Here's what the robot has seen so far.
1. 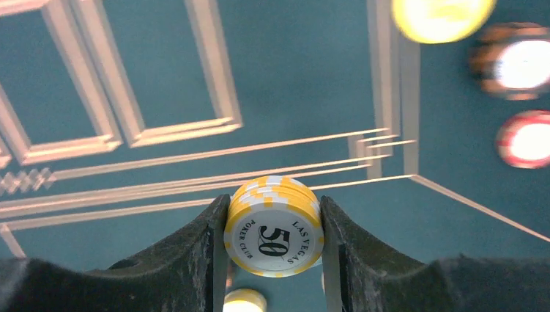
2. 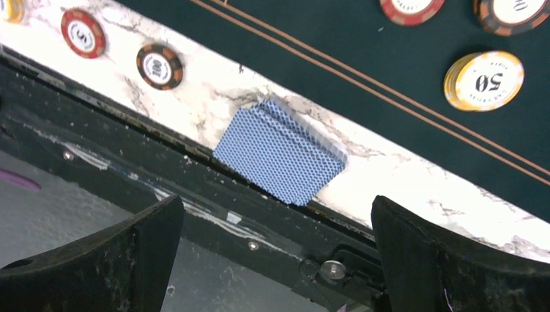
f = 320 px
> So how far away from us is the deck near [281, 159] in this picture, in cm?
The distance between the lens and the deck near [281, 159] is 28.1 centimeters.
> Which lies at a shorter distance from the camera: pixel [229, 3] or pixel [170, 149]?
Of pixel [170, 149] and pixel [229, 3], the one nearer the lens is pixel [229, 3].
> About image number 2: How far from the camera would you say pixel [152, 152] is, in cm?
Relative to the camera, pixel [152, 152] sits at a depth of 35.0 centimeters.
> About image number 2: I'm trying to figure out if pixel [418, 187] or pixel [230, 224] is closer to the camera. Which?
The nearer to the camera, of pixel [418, 187] and pixel [230, 224], is pixel [418, 187].
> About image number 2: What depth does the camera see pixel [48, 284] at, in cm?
The depth of pixel [48, 284] is 6.8 centimeters.
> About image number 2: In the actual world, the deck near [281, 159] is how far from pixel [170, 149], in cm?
The 3D distance between the deck near [281, 159] and pixel [170, 149] comes to 13.1 centimeters.
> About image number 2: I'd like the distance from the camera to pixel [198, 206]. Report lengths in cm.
The estimated depth of pixel [198, 206] from the camera is 37.3 centimeters.
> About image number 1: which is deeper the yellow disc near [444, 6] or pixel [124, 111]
Checking the yellow disc near [444, 6] against pixel [124, 111], the farther from the camera turns out to be pixel [124, 111].
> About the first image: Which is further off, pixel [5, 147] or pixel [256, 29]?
Comparing how far pixel [5, 147] and pixel [256, 29] are from the camera, the farther is pixel [5, 147].
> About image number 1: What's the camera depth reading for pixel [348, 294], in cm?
From the lens, pixel [348, 294] is about 7.5 centimeters away.
